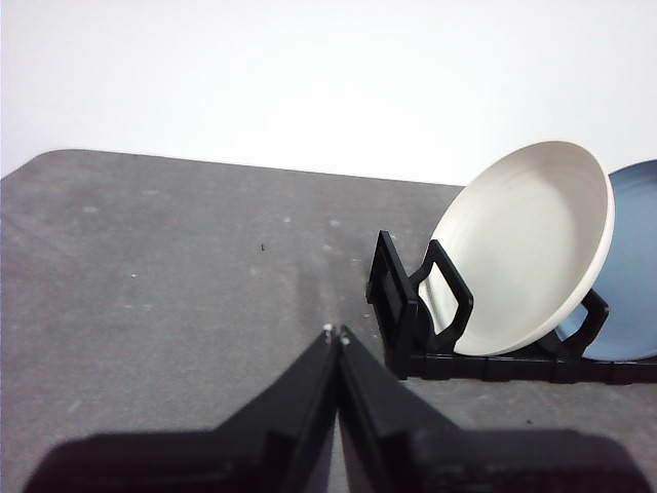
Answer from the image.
**If one arm comes in from the left edge of the photo and another from the right, which arm is farther from the blue plate at (626,282), left or right?**
Left

**Which way should the camera pan to push the blue plate at (626,282) further from the centre of the view, right or left?**
Left

